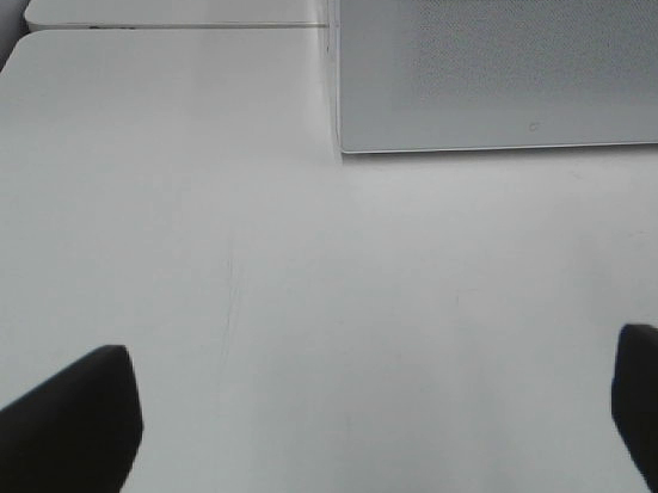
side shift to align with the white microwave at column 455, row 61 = Right: 7 cm
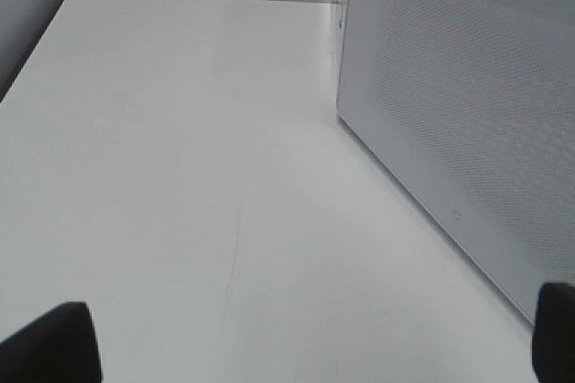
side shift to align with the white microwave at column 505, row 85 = Right: 12 cm
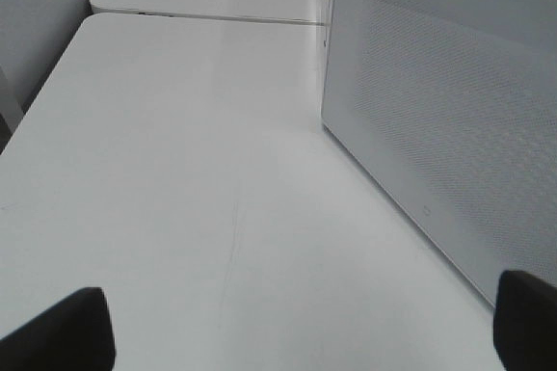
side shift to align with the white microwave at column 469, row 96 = Right: 12 cm
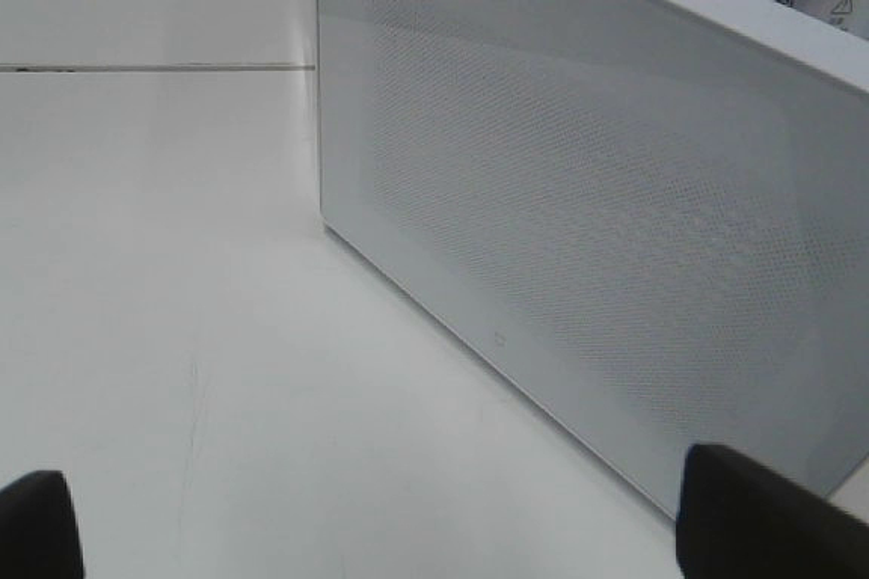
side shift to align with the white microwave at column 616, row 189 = Right: 11 cm
